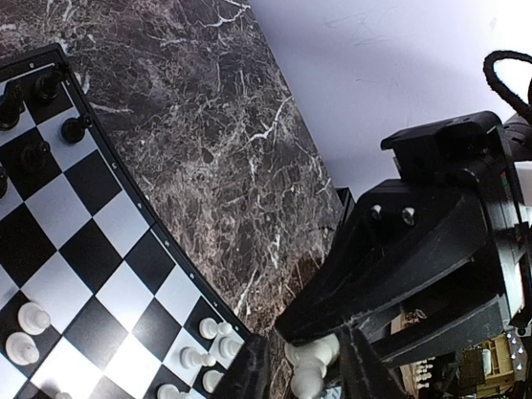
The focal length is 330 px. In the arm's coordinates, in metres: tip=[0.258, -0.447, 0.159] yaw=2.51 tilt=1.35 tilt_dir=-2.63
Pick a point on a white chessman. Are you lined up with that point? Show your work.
White chessman: pixel (192, 360)
Spot straight below the gripper: (288, 345)
Offset right in the image ≈ 0.068 m (measured in the arm's xy plane; from this camera angle, the point appears left of the landing spot)
Offset up in the image ≈ 0.003 m
Image right, in the arm's axes = (cos(yaw), sin(yaw)) = (cos(2.51), sin(2.51)) = (-0.807, 0.590)
Image up, in the arm's axes = (-sin(yaw), cos(yaw)) = (-0.590, -0.807)
Move = offset right * image right + offset up * image up = 0.068 * (-0.807, 0.590) + 0.003 * (-0.590, -0.807) = (-0.057, 0.038) m
Target = tip + move = (0.258, -0.447) + (-0.057, 0.038) = (0.201, -0.409) m
Distance to move = sqrt((-0.057)^2 + 0.038^2) = 0.069 m
Lined up (within 0.02 m)? 0.069 >= 0.02, so no
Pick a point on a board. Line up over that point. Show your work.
Board: pixel (88, 251)
Spot straight below the gripper: (288, 345)
Offset right in the image ≈ -0.021 m
Offset up in the image ≈ 0.047 m
Image right, in the arm's axes = (cos(yaw), sin(yaw)) = (cos(2.51), sin(2.51)) = (-0.807, 0.590)
Image up, in the arm's axes = (-sin(yaw), cos(yaw)) = (-0.590, -0.807)
Move = offset right * image right + offset up * image up = -0.021 * (-0.807, 0.590) + 0.047 * (-0.590, -0.807) = (-0.011, -0.050) m
Target = tip + move = (0.258, -0.447) + (-0.011, -0.050) = (0.247, -0.497) m
Distance to move = sqrt((-0.011)^2 + (-0.050)^2) = 0.051 m
Lined up before moving (within 0.02 m)? 0.051 >= 0.02, so no
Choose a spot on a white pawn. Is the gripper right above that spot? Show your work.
White pawn: pixel (34, 320)
Spot straight below the gripper: (288, 345)
Offset right in the image ≈ -0.042 m
Offset up in the image ≈ -0.002 m
Image right, in the arm's axes = (cos(yaw), sin(yaw)) = (cos(2.51), sin(2.51)) = (-0.807, 0.590)
Image up, in the arm's axes = (-sin(yaw), cos(yaw)) = (-0.590, -0.807)
Move = offset right * image right + offset up * image up = -0.042 * (-0.807, 0.590) + (-0.002) * (-0.590, -0.807) = (0.035, -0.023) m
Target = tip + move = (0.258, -0.447) + (0.035, -0.023) = (0.293, -0.470) m
Distance to move = sqrt(0.035^2 + (-0.023)^2) = 0.042 m
Lined up (within 0.02 m)? 0.042 >= 0.02, so no
